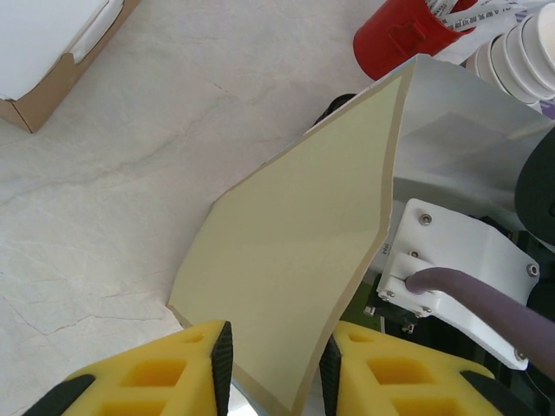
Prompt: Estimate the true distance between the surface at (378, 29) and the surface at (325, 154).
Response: 35.3 cm

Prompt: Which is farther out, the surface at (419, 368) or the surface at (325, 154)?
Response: The surface at (325, 154)

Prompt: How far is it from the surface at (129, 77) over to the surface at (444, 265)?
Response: 32.8 cm

